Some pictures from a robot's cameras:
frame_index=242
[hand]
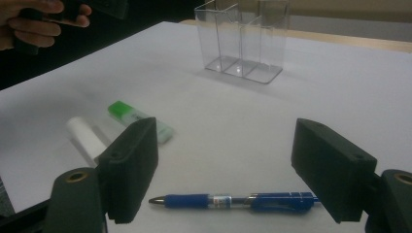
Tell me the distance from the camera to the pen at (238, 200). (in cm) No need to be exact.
18 cm from the camera.
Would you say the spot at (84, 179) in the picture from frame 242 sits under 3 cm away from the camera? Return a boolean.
false
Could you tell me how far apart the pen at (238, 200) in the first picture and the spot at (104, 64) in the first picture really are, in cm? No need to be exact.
Roughly 43 cm.
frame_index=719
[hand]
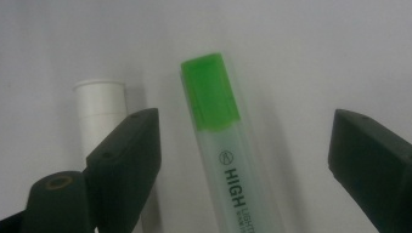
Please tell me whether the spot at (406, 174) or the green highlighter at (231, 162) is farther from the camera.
My answer is the green highlighter at (231, 162).
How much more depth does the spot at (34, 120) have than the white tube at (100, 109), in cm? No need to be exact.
That's about 3 cm.
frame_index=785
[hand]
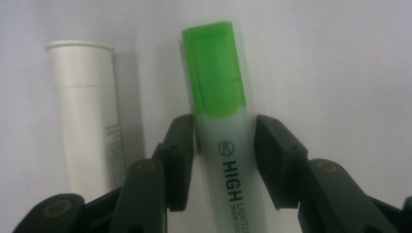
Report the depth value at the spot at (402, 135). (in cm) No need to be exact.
About 11 cm.
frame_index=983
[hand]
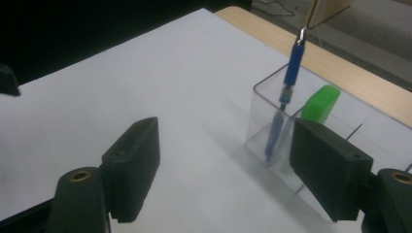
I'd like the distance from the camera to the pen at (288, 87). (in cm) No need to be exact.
Close to 22 cm.
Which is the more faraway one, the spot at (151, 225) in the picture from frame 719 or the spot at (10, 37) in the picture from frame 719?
The spot at (10, 37) in the picture from frame 719 is further away.
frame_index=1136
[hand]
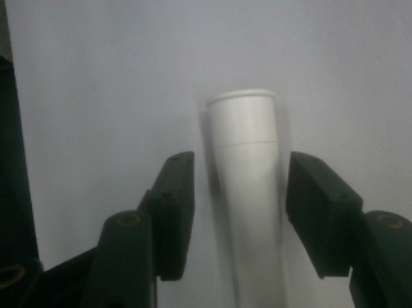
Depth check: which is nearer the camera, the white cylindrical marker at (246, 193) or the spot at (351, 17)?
The white cylindrical marker at (246, 193).
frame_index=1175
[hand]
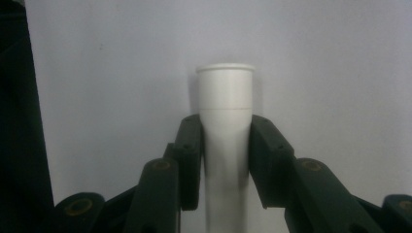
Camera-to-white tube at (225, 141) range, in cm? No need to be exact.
It's roughly 8 cm from the lens.
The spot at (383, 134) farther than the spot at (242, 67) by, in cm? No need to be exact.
4 cm behind.
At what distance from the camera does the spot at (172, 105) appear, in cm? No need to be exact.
Roughly 11 cm from the viewpoint.
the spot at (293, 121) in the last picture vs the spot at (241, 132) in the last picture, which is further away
It's the spot at (293, 121) in the last picture.
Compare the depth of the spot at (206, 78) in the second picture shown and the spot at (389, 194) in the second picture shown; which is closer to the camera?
It looks like the spot at (389, 194) in the second picture shown is nearer.
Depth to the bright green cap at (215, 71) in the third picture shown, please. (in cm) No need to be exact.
Looks like 10 cm.
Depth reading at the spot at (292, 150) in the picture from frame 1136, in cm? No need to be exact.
That's 12 cm.
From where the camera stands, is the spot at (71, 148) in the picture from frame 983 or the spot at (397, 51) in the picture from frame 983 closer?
The spot at (71, 148) in the picture from frame 983 is closer.
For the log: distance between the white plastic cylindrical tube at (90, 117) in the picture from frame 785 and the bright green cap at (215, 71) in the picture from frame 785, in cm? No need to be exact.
roughly 6 cm
